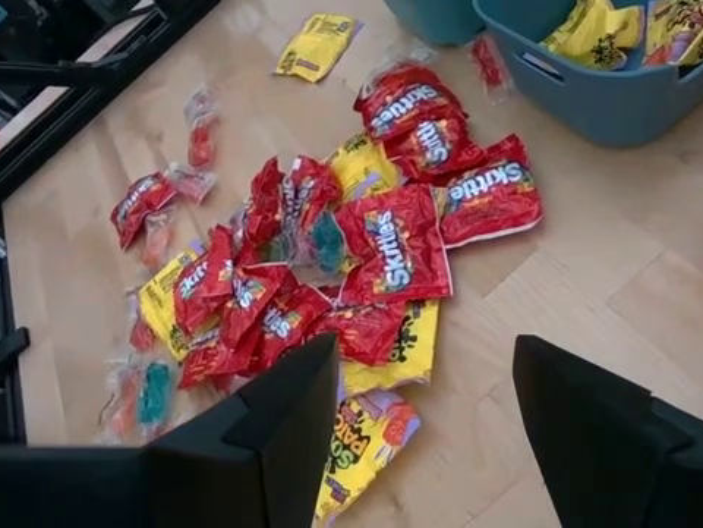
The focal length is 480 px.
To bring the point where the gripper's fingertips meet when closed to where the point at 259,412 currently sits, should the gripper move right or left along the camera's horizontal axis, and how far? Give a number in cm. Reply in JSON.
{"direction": "left", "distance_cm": 3.1}

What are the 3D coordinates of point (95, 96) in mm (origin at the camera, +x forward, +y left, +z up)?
(641, 331, 218)

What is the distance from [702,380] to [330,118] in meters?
0.342

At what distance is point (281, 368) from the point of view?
8.5 cm

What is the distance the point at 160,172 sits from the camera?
1.702 ft

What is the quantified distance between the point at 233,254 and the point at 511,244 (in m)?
0.209

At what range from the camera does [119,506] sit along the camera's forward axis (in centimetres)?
3.7

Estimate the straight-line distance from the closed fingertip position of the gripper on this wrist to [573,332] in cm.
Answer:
18.3

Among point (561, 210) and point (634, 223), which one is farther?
point (561, 210)

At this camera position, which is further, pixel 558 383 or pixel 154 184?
pixel 154 184

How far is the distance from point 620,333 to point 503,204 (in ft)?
0.345

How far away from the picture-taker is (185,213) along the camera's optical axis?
46.4 cm

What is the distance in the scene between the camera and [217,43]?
1.936 feet

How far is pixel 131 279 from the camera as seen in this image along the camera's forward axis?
0.460 metres

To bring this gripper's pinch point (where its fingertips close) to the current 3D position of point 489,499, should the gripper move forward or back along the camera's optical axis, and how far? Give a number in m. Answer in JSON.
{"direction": "forward", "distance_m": 0.133}

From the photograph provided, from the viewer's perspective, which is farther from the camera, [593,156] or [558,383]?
[593,156]

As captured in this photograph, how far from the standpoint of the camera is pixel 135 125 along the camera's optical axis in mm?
591

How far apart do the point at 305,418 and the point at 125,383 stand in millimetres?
370

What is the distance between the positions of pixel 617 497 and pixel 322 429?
0.049 m

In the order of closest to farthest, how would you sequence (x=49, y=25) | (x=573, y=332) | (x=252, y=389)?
1. (x=252, y=389)
2. (x=573, y=332)
3. (x=49, y=25)

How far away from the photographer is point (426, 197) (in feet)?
1.046

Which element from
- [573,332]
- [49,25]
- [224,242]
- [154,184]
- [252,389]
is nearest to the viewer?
[252,389]

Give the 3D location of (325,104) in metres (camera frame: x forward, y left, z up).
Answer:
(0.442, 0.023, 0.146)

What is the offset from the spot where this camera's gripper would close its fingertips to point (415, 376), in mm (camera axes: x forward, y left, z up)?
(159, -18, -44)

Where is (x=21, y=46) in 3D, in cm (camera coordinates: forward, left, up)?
(242.0, 159.8, 105.6)

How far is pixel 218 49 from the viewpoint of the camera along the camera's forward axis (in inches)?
22.93

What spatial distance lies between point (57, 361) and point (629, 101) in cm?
50.3
